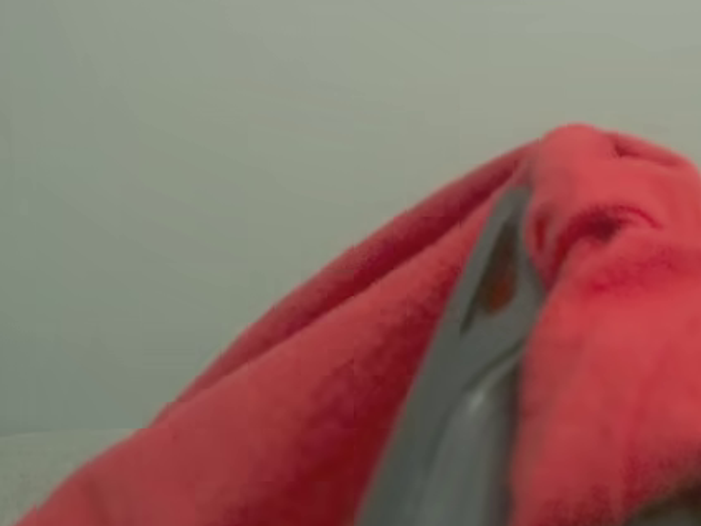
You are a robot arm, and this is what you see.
Q1. Is it the point at (x=677, y=126) or the point at (x=25, y=199) that's farther from the camera?
A1. point at (x=677, y=126)

Q2. Can you tell how far the point at (x=271, y=15) is from the camera? (in centimeters) Digits only.
A2. 60.2

Q3. So how far away from us is the point at (x=55, y=232) in this picture? (in centimeters) Digits only.
A3. 63.6

Q4. How far off is the point at (x=500, y=65) from whoever took this picture? (in centimeters) Digits only.
A4. 68.7

Q5. From this vantage point, how far off is the point at (x=391, y=5)? (in centimeters) Digits only.
A5. 62.5

Q6. How far off is the point at (x=391, y=5) from the point at (x=25, y=199)? (in centimeters) Digits only.
A6. 28.9

Q7. How far is the point at (x=677, y=126) located from the point at (x=379, y=17)? (in centimeters) Digits only.
A7. 36.5

Q8. The point at (x=271, y=15) from the point at (x=500, y=65), distance? (in centimeters) Digits only.
A8. 20.2

